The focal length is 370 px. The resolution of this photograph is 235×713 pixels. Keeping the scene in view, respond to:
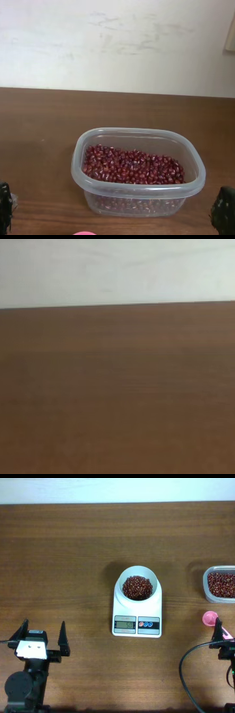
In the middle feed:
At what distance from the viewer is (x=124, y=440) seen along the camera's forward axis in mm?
349

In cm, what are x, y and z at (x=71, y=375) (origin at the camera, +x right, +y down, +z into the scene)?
(-5.4, 2.2, 45.2)

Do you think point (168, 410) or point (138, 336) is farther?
point (138, 336)

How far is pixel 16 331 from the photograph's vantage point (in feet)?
1.85

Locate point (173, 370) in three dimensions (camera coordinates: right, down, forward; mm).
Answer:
(69, 17, 443)

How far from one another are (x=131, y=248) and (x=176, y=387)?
0.27 meters

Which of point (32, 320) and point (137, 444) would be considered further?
point (32, 320)

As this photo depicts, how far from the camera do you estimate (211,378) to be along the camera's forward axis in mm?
423

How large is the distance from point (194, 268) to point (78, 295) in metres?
0.20

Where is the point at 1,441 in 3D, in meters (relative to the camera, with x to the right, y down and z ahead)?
(-0.108, 0.080, 0.361)

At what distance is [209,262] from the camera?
0.58 meters

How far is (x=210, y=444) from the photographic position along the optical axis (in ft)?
1.10

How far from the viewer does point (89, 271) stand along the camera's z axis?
1.976 ft

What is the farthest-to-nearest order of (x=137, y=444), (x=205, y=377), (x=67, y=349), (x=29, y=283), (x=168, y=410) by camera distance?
1. (x=29, y=283)
2. (x=67, y=349)
3. (x=205, y=377)
4. (x=168, y=410)
5. (x=137, y=444)

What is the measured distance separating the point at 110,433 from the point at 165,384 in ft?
0.32

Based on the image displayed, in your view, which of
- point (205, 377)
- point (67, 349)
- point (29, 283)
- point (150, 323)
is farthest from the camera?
point (29, 283)

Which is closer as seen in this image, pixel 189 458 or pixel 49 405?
pixel 189 458

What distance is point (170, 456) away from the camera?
0.33 meters

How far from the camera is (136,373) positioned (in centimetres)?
44.4

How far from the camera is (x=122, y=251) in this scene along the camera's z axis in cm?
58.2

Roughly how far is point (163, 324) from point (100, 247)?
159 mm

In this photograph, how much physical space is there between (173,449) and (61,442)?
105 millimetres

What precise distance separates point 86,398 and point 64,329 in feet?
0.58
